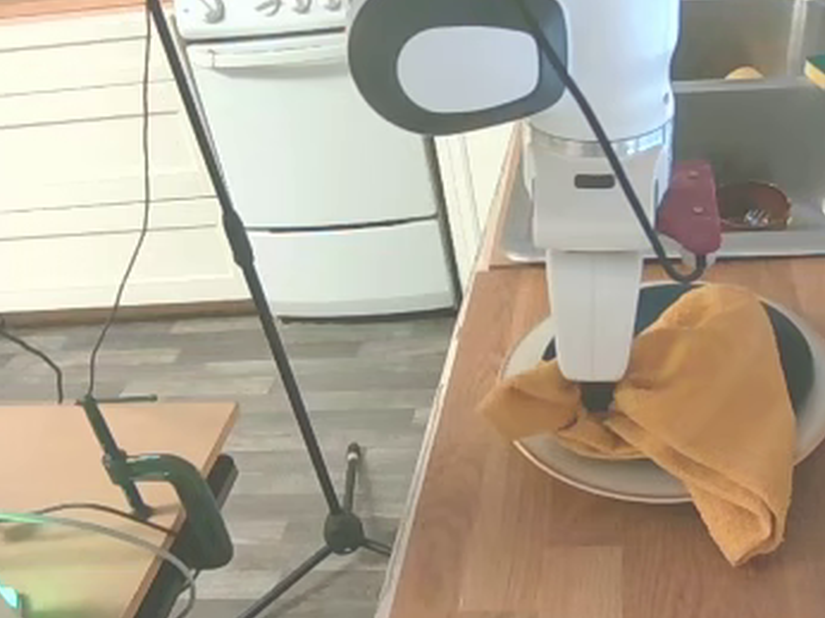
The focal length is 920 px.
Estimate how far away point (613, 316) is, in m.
0.493
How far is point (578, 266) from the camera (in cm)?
49.1
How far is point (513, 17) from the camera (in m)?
0.443
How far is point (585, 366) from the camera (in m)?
0.509
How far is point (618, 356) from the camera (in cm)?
50.4
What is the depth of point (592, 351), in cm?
50.4
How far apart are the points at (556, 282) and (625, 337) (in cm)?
4.9
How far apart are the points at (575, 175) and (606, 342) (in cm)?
9.2
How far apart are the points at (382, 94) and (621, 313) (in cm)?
16.8
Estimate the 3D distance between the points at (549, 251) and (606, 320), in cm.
4.8
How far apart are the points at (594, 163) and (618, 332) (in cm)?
9.3
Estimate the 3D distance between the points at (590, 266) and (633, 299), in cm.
2.9
